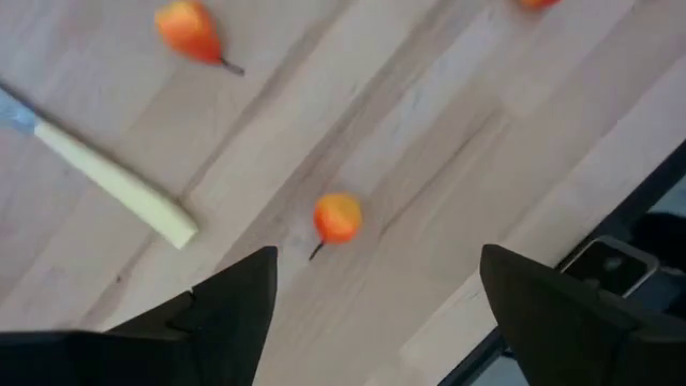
**does the knife near <113, 177> fall within 9 cm of gripper tips
Answer yes or no.**
no

